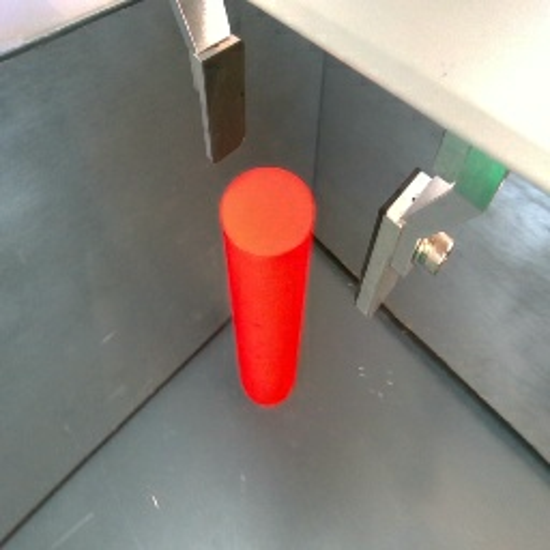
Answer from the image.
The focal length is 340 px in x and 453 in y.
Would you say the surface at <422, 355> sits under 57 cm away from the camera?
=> Yes
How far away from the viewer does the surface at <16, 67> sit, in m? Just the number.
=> 0.225
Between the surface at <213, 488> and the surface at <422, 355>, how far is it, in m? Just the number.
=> 0.201
